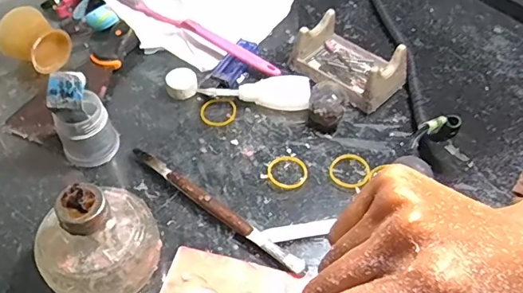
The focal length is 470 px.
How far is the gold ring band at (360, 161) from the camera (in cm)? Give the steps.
Opposite edges: (328, 170), (371, 170)
True size across the line of sight ≈ 3.5 cm
Size in pixels = 371 − 328 = 43 px
Depth = focal length × true size ÷ size in pixels = 470 × 3.5 ÷ 43 = 38.3 cm
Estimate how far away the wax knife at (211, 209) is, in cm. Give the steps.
Opposite edges: (133, 150), (306, 271)
True size across the line of sight ≈ 16.2 cm
Size in pixels = √((306 − 133)² + (271 − 150)²) = 211 px
Depth = focal length × true size ÷ size in pixels = 470 × 16.2 ÷ 211 = 36.1 cm
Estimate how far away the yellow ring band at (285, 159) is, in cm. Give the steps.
Opposite edges: (266, 172), (308, 172)
True size across the line of sight ≈ 3.4 cm
Size in pixels = 308 − 266 = 42 px
Depth = focal length × true size ÷ size in pixels = 470 × 3.4 ÷ 42 = 38.0 cm
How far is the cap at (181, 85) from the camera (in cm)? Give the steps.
Opposite edges: (165, 83), (197, 83)
True size across the line of sight ≈ 3.1 cm
Size in pixels = 197 − 165 = 32 px
Depth = focal length × true size ÷ size in pixels = 470 × 3.1 ÷ 32 = 45.5 cm
